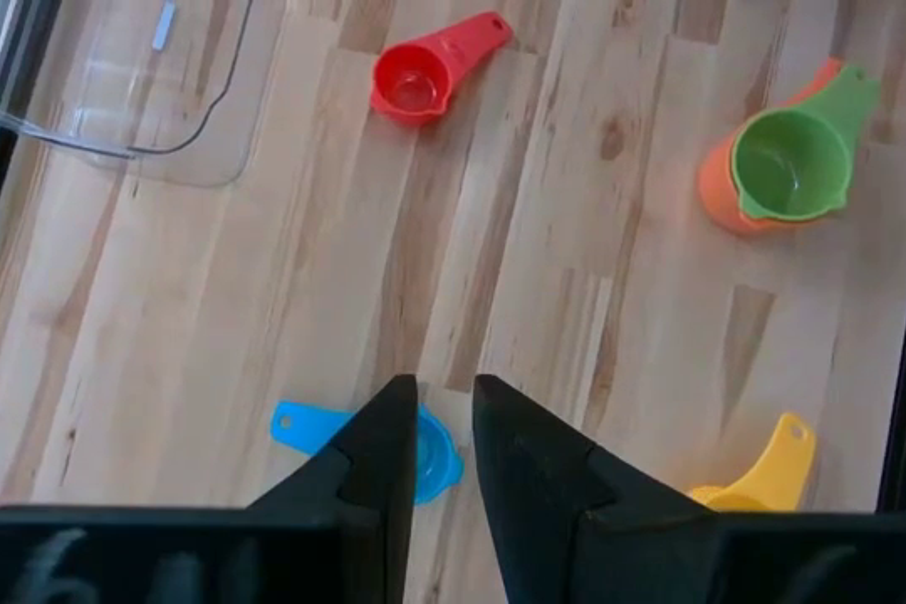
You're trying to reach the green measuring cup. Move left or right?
Easy: right.

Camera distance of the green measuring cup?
Roughly 39.9 centimetres from the viewpoint.

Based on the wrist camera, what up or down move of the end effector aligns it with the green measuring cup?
The green measuring cup is 3.0 centimetres up.

